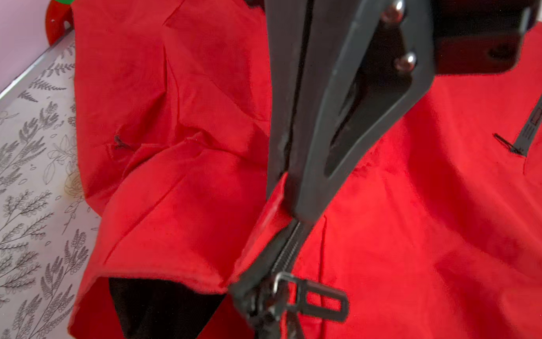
The spot at pixel <368, 191> sits 21.7 cm from the camera.
Of the spot at pixel <483, 300> and the spot at pixel <12, 120>, the one farther from the camera is the spot at pixel <12, 120>.
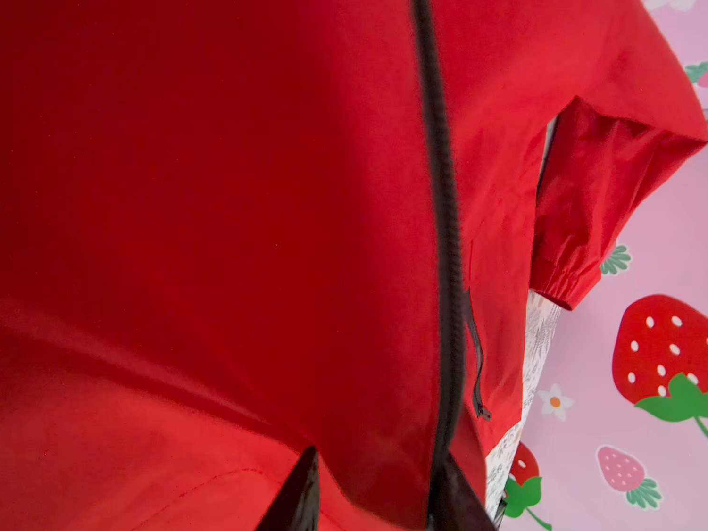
The spot at pixel <623, 116> sits 22.7 cm from the camera.
Of the spot at pixel <280, 502> and the spot at pixel <628, 160>, the one farther from the camera is the spot at pixel <628, 160>.
